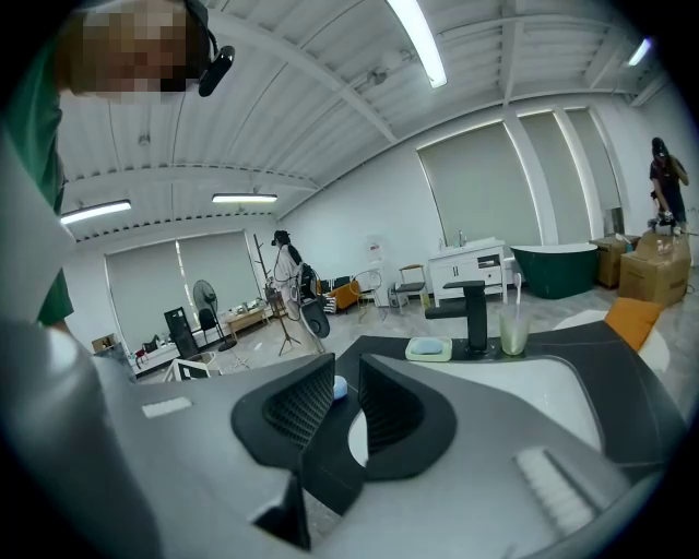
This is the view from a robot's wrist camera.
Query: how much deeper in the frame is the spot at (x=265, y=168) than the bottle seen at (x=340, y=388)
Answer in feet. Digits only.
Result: 6.1
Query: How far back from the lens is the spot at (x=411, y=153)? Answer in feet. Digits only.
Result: 7.4
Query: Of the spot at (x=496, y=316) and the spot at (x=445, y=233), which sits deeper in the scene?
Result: spot at (x=445, y=233)
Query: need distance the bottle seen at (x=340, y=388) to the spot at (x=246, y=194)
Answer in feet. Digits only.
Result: 9.8
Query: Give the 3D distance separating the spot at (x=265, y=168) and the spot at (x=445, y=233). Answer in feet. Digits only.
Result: 9.9
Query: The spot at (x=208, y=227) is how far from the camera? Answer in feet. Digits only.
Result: 10.3
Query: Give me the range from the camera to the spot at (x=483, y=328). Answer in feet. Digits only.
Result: 1.0
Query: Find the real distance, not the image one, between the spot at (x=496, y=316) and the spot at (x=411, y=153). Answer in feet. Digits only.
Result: 8.8
